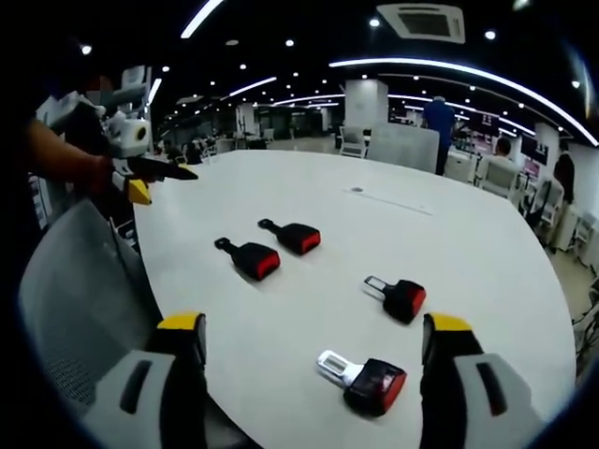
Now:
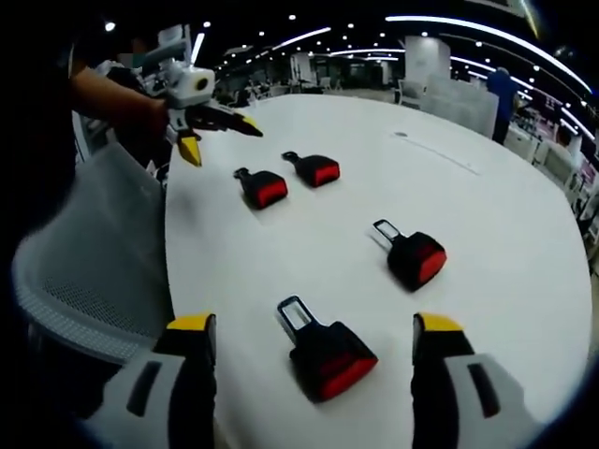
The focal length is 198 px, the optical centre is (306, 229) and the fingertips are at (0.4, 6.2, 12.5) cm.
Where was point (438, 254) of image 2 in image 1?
[420, 293]
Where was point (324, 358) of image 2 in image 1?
[375, 385]
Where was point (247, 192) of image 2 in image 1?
[238, 264]
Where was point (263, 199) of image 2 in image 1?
[261, 272]
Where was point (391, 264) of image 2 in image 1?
[387, 309]
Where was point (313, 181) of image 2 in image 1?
[299, 249]
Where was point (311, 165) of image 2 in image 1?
[294, 234]
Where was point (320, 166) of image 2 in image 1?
[305, 237]
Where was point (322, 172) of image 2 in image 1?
[307, 241]
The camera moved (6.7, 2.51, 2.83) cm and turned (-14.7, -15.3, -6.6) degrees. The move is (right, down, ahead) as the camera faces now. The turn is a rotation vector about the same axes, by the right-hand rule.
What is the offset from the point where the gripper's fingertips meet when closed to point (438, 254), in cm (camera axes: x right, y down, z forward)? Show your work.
Match in image 1: (420, 293)
Lens distortion: too large to triangulate
Estimated depth ≈ 15.0 cm
Right of the camera ≈ 12.0 cm
Down from the camera ≈ 2.3 cm
From the fingertips = (right, down, depth) - fingertips = (12.0, 2.3, 15.0) - (0.4, 6.2, 12.5) = (11.6, -3.9, 2.5) cm
Would closing now pinch that exact spot? no
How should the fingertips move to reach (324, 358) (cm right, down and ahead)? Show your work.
Match in image 1: (375, 385)
Lens distortion: too large to triangulate
Estimated depth ≈ 10.4 cm
Right of the camera ≈ 1.1 cm
Down from the camera ≈ 8.1 cm
From the fingertips = (right, down, depth) - fingertips = (1.1, 8.1, 10.4) - (0.4, 6.2, 12.5) = (0.7, 1.9, -2.1) cm
Would closing now pinch that exact spot? no
